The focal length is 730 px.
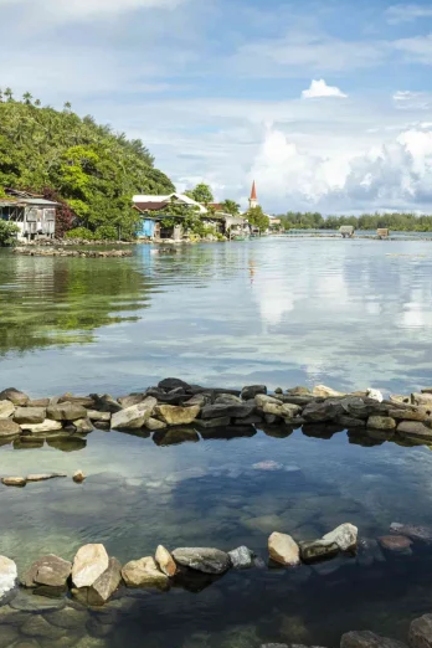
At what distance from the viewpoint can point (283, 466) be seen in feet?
29.4

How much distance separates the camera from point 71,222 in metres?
69.9

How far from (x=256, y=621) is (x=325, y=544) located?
111 centimetres

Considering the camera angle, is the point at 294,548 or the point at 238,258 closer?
the point at 294,548

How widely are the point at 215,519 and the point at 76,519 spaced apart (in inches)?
51.3

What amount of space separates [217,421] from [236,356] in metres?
5.02

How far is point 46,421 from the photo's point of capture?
10192 millimetres

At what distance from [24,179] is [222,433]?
6651 centimetres

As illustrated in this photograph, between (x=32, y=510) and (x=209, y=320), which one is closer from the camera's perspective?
(x=32, y=510)

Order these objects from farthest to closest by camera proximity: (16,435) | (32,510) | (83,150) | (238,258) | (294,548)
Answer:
(83,150) > (238,258) > (16,435) > (32,510) > (294,548)

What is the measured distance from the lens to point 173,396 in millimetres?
11070

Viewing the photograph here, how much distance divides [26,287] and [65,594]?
25.2 meters

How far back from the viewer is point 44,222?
221ft

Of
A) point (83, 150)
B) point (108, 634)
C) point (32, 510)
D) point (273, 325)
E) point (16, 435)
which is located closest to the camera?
point (108, 634)

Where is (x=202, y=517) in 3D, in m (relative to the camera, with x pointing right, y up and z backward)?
(-0.11, -1.82, -7.46)

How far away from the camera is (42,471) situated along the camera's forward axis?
8.75 m

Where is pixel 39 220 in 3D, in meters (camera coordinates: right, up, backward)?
(-15.96, 9.48, -66.60)

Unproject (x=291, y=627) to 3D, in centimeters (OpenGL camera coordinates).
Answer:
(53, -207, -547)

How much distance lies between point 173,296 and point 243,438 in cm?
1801

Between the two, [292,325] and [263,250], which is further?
[263,250]

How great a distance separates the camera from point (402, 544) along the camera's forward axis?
6.66 m

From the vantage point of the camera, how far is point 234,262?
4915cm

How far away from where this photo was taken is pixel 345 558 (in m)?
6.44
